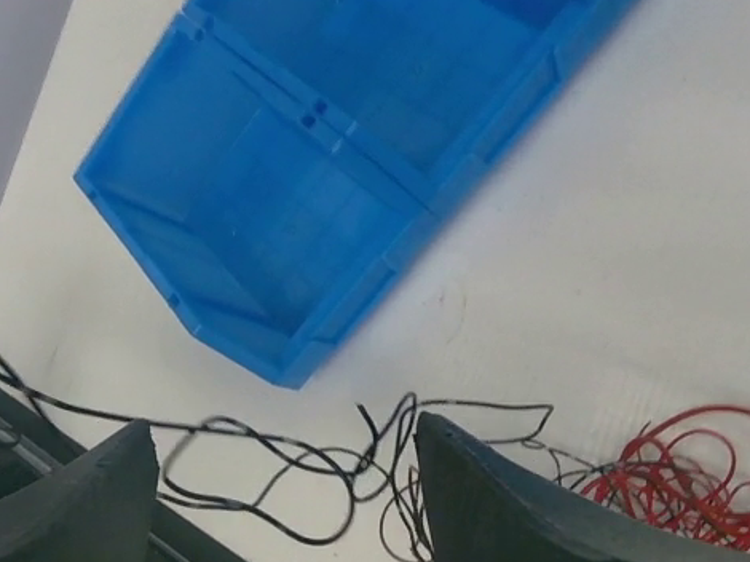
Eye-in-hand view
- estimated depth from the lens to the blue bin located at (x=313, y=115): 368 millimetres
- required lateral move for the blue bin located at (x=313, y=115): right
